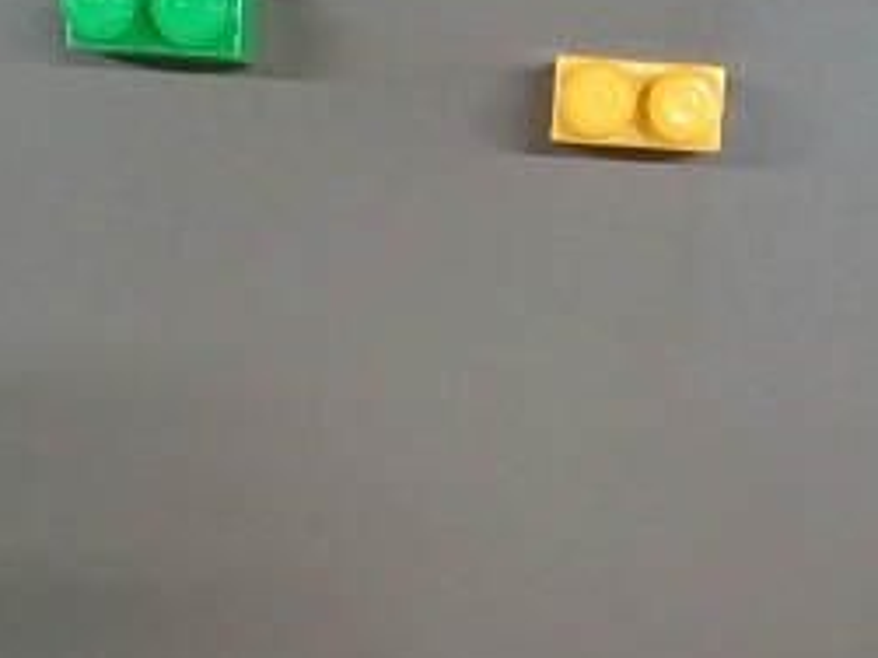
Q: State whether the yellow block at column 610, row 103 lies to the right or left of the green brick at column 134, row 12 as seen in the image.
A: right
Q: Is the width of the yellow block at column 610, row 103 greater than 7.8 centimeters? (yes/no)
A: No.
